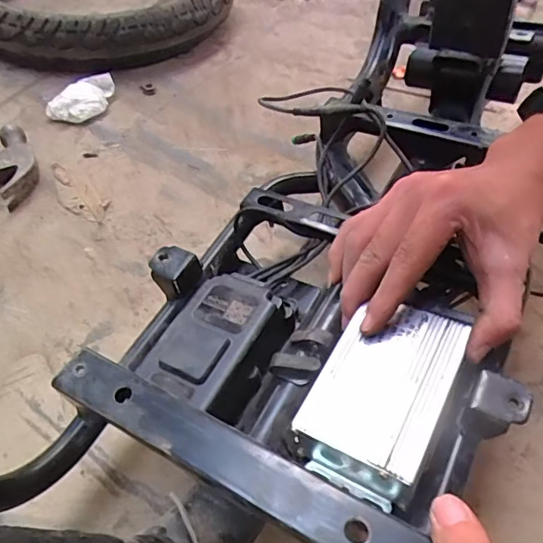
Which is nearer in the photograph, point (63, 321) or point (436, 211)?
point (436, 211)

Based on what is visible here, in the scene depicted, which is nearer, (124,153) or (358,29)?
(124,153)

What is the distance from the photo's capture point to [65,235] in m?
0.465

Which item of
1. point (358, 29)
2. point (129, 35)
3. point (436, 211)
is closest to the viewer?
point (436, 211)

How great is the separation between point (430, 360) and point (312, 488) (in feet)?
0.310

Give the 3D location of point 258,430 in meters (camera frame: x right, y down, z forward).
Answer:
(-0.008, 0.092, 0.291)

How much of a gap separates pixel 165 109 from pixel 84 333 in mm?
313

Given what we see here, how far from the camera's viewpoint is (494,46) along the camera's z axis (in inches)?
15.92

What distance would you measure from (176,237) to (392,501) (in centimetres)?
29.6

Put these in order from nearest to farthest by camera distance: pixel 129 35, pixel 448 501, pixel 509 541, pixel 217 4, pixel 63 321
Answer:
pixel 448 501, pixel 509 541, pixel 63 321, pixel 129 35, pixel 217 4

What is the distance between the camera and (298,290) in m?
0.367

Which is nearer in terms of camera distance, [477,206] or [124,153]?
[477,206]

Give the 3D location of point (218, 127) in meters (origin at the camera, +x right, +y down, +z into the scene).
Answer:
(-0.062, -0.168, 0.583)

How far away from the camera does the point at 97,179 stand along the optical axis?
0.509m

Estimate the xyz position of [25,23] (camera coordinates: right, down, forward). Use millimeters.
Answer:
(-282, -285, 574)

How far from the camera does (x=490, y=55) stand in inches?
16.15

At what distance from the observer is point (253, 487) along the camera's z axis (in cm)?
24.4

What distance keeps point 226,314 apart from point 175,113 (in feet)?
1.183

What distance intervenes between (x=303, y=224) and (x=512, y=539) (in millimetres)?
249

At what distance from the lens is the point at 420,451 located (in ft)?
0.794

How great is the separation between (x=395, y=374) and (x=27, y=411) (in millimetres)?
259

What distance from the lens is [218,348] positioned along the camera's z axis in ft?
0.985

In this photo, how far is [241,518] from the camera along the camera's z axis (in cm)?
25.6
